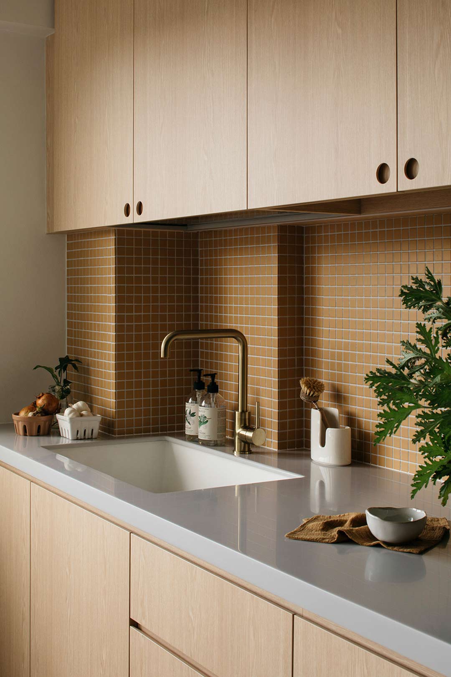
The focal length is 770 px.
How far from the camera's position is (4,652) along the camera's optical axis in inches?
95.7

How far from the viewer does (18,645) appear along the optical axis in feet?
7.63

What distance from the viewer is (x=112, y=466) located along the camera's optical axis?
246 centimetres

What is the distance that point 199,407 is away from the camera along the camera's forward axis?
241cm

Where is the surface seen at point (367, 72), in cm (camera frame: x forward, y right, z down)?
(148, 27, -51)

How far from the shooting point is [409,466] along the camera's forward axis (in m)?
1.96

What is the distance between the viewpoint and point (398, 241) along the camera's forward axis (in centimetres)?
198

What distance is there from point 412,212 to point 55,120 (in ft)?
4.84

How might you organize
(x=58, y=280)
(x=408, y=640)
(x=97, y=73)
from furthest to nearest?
(x=58, y=280) → (x=97, y=73) → (x=408, y=640)

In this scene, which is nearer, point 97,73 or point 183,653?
point 183,653

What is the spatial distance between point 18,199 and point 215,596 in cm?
182

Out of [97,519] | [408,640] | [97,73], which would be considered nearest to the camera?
[408,640]

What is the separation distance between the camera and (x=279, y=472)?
2053 millimetres

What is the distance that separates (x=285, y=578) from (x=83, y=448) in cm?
130

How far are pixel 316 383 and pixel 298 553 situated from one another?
843 millimetres

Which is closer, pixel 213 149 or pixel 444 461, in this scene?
pixel 444 461

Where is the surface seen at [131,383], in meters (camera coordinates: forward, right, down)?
(2.60, -0.32, 0.15)

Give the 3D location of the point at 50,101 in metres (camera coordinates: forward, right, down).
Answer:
(2.76, -0.63, -0.85)

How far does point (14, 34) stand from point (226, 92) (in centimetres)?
125

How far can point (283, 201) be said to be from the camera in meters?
1.70

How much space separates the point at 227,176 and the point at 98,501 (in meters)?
0.83

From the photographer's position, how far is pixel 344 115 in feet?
5.04
